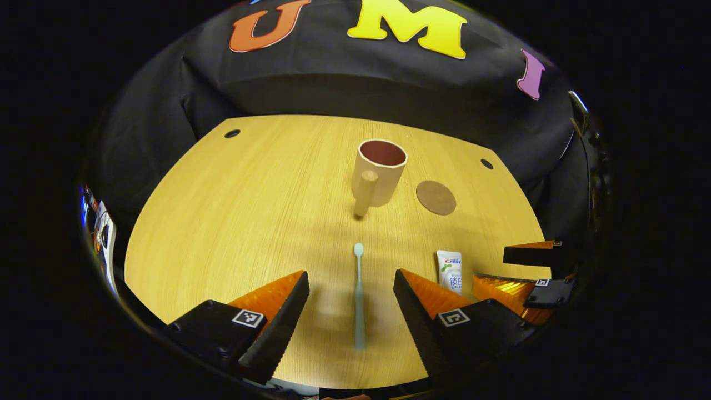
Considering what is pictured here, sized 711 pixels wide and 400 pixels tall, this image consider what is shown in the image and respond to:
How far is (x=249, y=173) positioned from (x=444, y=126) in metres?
0.60

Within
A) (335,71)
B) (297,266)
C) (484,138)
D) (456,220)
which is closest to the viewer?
(297,266)

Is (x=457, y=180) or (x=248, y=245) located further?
(x=457, y=180)

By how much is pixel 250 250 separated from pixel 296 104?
1.688 ft

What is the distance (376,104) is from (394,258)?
1.637 feet

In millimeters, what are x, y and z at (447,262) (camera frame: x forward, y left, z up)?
(189, -117, -84)

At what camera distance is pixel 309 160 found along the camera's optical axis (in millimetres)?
319

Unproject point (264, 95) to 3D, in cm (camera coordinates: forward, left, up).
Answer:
(43.0, 29.7, 40.5)

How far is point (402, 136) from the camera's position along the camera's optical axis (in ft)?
1.40

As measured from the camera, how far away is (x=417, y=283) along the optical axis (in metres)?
0.12

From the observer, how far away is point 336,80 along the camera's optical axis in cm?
40.4

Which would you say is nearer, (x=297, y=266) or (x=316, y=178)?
(x=297, y=266)

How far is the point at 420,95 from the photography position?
427 mm

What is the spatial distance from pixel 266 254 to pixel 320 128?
1.219ft

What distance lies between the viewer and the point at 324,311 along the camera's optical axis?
0.16m

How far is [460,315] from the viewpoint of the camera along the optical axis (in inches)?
2.43

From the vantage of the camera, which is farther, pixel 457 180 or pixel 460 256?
pixel 457 180

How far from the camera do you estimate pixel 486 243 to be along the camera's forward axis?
0.771 ft

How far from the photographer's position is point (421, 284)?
4.46 inches

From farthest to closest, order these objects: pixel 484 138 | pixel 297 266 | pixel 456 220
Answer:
pixel 484 138 → pixel 456 220 → pixel 297 266

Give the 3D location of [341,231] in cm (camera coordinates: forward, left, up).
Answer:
(22.9, 1.6, -4.2)

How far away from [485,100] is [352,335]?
2.470ft

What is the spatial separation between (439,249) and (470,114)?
54.9 centimetres
